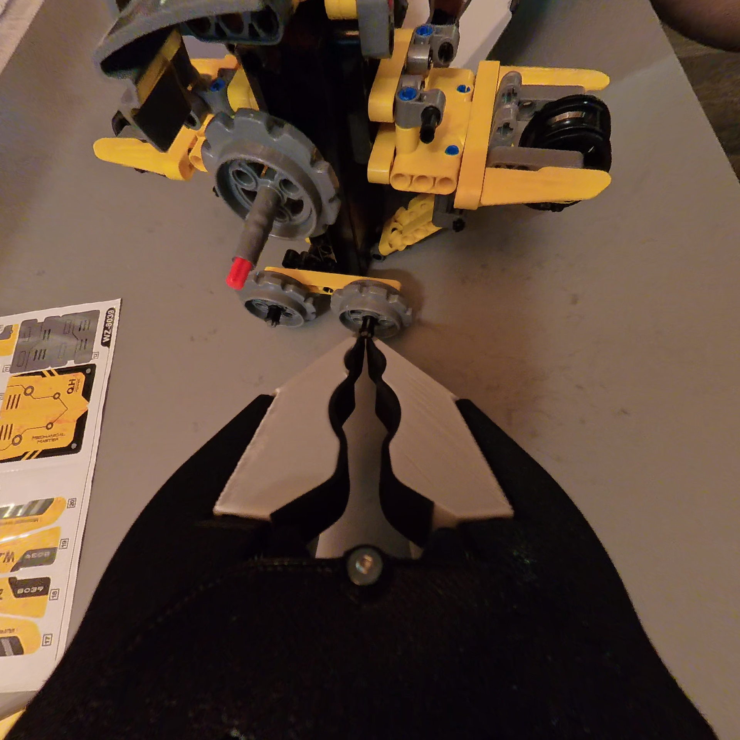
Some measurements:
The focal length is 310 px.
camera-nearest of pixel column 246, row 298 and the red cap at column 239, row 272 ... The red cap at column 239, row 272
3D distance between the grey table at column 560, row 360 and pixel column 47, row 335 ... 29.7 cm
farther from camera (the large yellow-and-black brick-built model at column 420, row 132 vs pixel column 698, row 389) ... Pixel column 698, row 389
